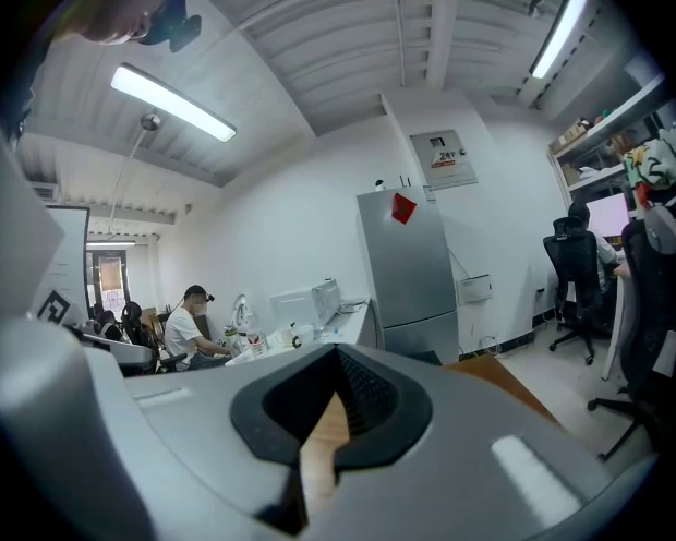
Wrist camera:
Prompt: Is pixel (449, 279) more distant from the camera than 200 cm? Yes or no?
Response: No.

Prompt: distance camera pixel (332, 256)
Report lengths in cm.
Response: 165.1 cm.

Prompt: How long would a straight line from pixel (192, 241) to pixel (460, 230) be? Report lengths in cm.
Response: 384.6 cm.

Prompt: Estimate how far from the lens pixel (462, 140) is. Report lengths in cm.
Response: 109.8 cm.

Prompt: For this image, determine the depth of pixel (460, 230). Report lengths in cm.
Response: 120.2 cm.

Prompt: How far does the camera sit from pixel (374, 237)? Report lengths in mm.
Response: 981 mm.

